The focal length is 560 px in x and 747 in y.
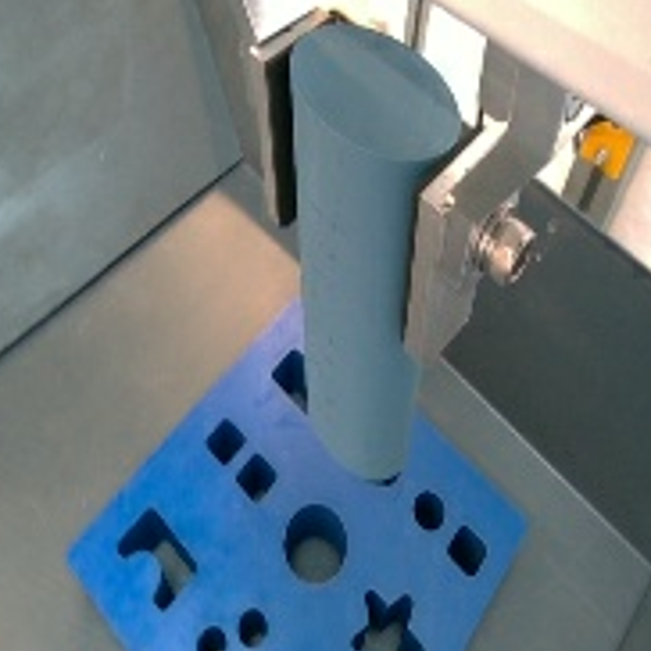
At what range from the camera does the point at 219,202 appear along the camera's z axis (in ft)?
1.93

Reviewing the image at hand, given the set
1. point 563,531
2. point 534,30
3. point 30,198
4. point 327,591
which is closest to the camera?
point 534,30

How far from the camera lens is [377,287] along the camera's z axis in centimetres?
12.9

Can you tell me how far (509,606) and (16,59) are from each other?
1.764 feet

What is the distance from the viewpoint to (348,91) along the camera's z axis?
0.12 metres

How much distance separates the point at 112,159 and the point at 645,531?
0.53 m

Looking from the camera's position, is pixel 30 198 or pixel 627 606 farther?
pixel 30 198

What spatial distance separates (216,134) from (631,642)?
1.681 ft

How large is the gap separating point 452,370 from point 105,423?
0.994 ft

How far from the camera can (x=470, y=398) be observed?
1.607ft

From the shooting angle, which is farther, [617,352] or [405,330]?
[617,352]

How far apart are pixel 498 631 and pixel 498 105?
370 mm

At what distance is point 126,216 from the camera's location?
54.8cm

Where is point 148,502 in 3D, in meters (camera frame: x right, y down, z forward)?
(-0.123, 0.093, 0.386)

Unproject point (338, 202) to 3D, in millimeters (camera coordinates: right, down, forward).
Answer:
(3, -19, 119)

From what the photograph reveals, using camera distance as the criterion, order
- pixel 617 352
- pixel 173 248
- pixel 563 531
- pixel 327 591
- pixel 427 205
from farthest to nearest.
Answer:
pixel 173 248 > pixel 563 531 > pixel 617 352 > pixel 327 591 > pixel 427 205

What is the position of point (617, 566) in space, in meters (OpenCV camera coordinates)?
(0.230, 0.143, 0.425)

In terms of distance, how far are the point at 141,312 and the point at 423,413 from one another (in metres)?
0.27

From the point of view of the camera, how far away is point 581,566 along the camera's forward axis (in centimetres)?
42.5

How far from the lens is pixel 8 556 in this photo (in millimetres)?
415

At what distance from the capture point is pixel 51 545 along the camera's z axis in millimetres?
420

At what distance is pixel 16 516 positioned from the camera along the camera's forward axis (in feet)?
1.41

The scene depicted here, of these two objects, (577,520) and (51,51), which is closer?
(577,520)
